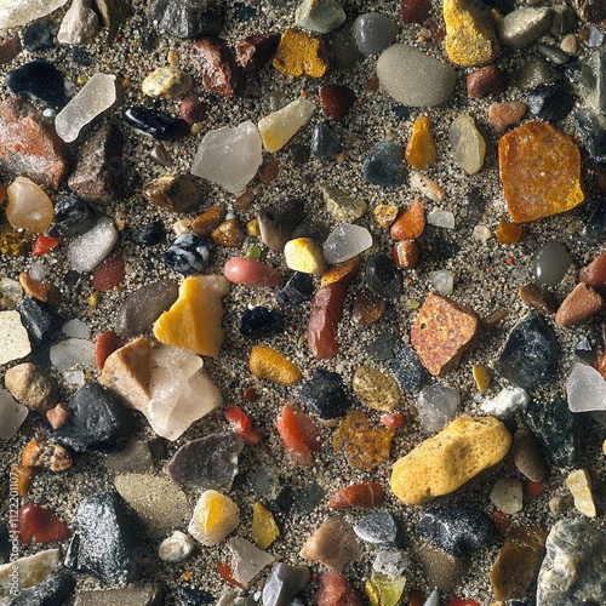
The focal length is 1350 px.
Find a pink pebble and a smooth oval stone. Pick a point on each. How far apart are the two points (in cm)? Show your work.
Pink pebble: at (251, 273), depth ≈ 27.2 cm
Smooth oval stone: at (415, 76), depth ≈ 26.6 cm
Difference across the image ≈ 5.0 cm
Depth difference = 27.2 − 26.6 = 0.6 cm
Distance = √(difference across the image² + depth difference²) = √(5.0² + 0.6²) = 5.0 cm
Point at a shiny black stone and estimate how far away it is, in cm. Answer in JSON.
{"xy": [104, 539], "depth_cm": 27.6}
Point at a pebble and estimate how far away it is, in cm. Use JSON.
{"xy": [441, 464], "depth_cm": 26.3}
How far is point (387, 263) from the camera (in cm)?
27.0
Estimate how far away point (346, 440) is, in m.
0.27
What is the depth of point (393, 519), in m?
0.27
